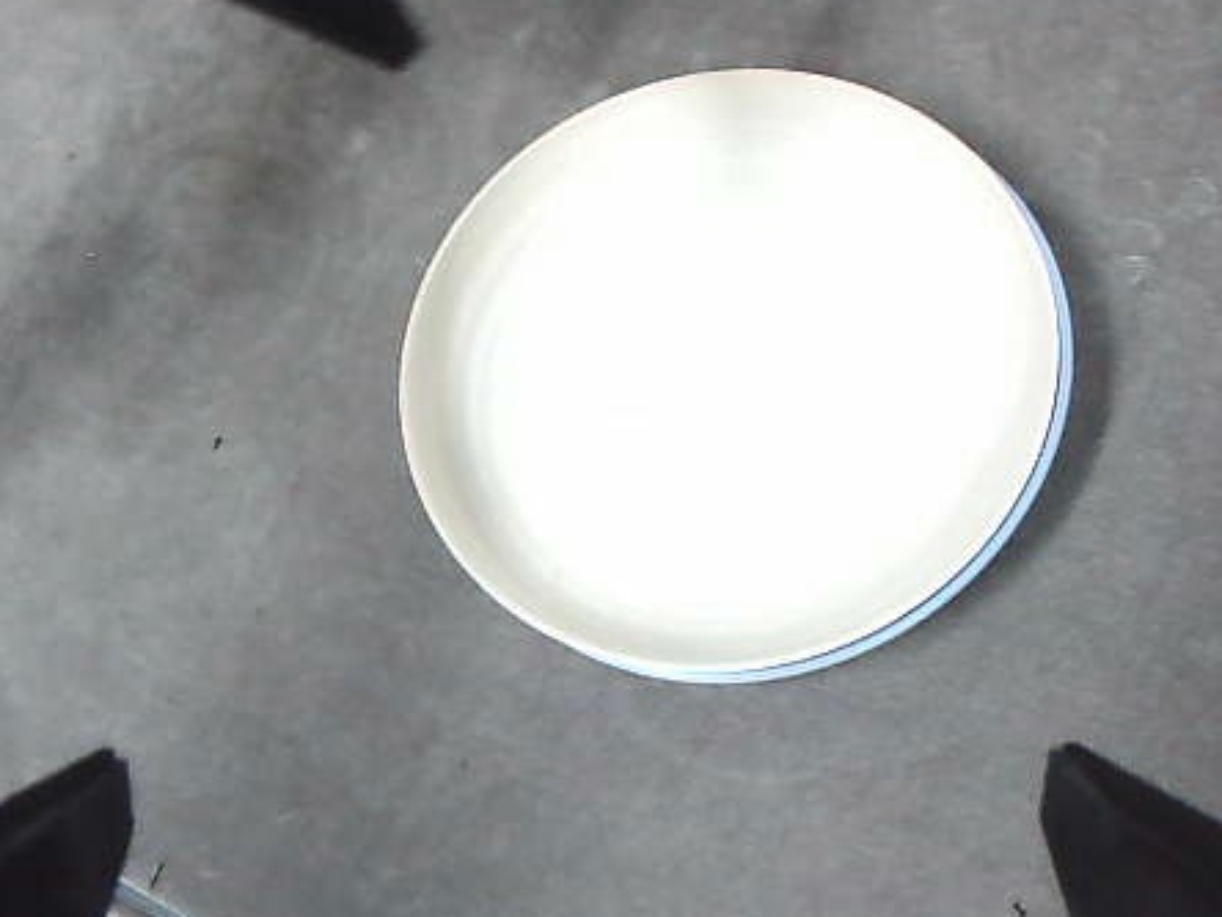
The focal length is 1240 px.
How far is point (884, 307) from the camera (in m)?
0.398
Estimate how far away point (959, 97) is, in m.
0.422
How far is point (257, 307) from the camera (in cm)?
49.0
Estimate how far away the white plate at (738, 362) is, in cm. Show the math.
Actual span: about 20.1 cm
Edges: (506, 604), (963, 146)
Span in pixels = sqrt((963 - 506)^2 + (604 - 146)^2) = 647 px
Distance = focal length * actual span / span in pixels = 1240 * 20.1 / 647 = 38.5 cm
